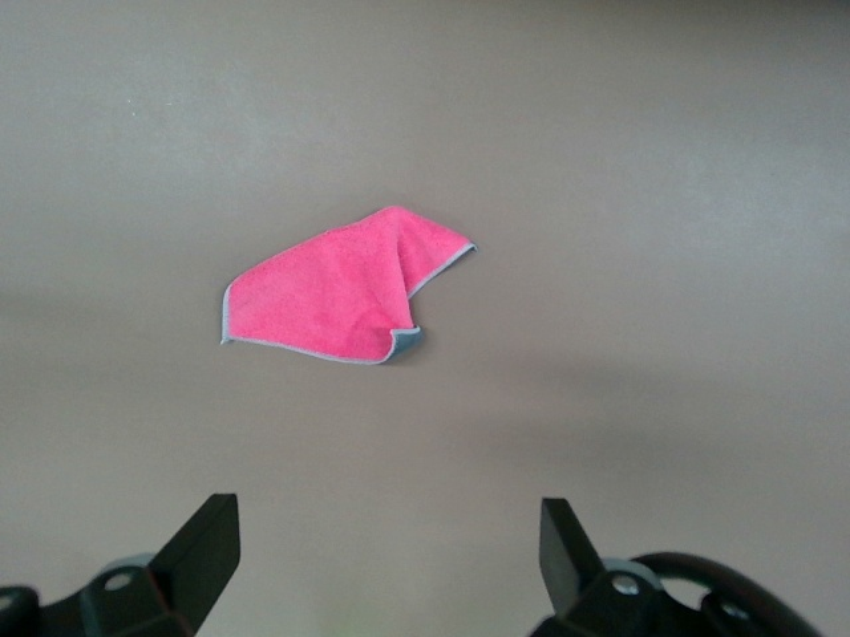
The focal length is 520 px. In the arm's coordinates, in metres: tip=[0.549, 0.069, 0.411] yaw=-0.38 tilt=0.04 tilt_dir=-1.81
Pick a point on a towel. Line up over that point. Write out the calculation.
Towel: pixel (328, 299)
Spot straight below the gripper: (412, 316)
Gap right in the image ≈ -0.091 m
Gap up in the image ≈ 0.021 m
Image right, in the arm's axes = (cos(yaw), sin(yaw)) = (cos(-0.38), sin(-0.38)) = (0.929, -0.371)
Image up, in the arm's axes = (-sin(yaw), cos(yaw)) = (0.371, 0.929)
Move = gap right * image right + gap up * image up = -0.091 * (0.929, -0.371) + 0.021 * (0.371, 0.929) = (-0.077, 0.053) m
Goal = tip + move = (0.549, 0.069) + (-0.077, 0.053) = (0.472, 0.122) m
Distance to move = sqrt((-0.077)^2 + 0.053^2) = 0.093 m
Lined up before moving (within 0.02 m)? 0.093 >= 0.02, so no
